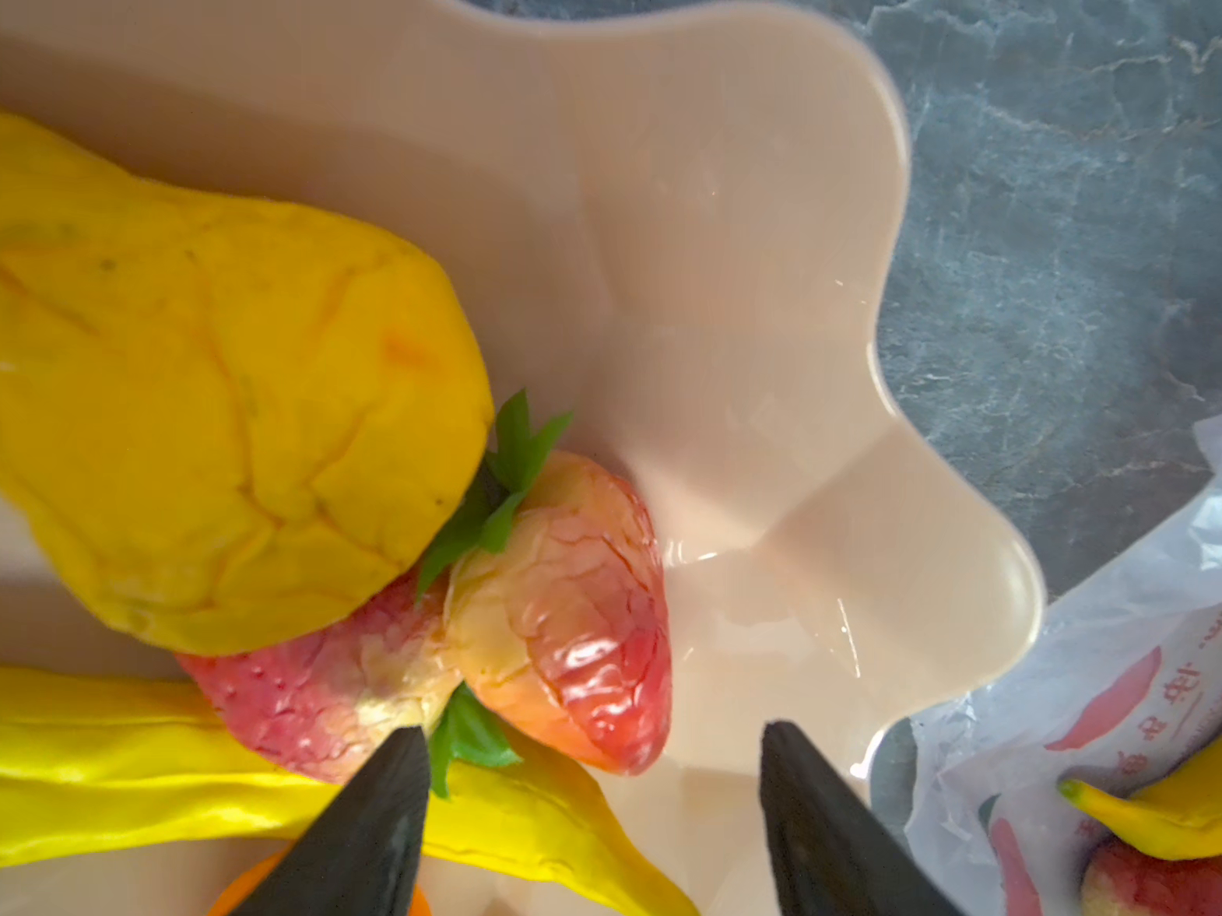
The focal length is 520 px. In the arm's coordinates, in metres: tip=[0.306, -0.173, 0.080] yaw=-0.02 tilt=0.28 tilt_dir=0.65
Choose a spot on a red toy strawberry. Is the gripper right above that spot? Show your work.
Red toy strawberry: pixel (572, 615)
Spot straight below the gripper: (575, 744)
Error right in the picture ~ 0.000 m
Error up in the picture ~ 0.025 m
Picture right, in the arm's axes = (cos(yaw), sin(yaw)) = (cos(-0.02), sin(-0.02)) = (1.000, -0.020)
Picture up, in the arm's axes = (-sin(yaw), cos(yaw)) = (0.020, 1.000)
Move = error right * picture right + error up * picture up = 0.000 * (1.000, -0.020) + 0.025 * (0.020, 1.000) = (0.001, 0.025) m
New position = tip + move = (0.306, -0.173) + (0.001, 0.025) = (0.307, -0.148) m
Length of the move = sqrt(0.001**2 + 0.025**2) = 0.025 m
Lined up (within 0.02 m)? 0.025 >= 0.02, so no
